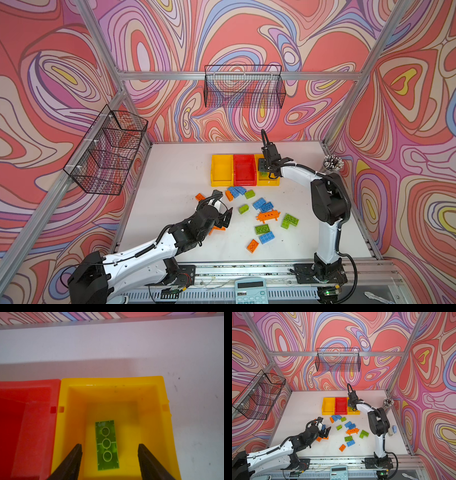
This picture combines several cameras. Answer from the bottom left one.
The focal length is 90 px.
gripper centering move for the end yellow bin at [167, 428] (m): right by 0.058, up by 0.017
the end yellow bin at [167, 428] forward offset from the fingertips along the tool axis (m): 0.010
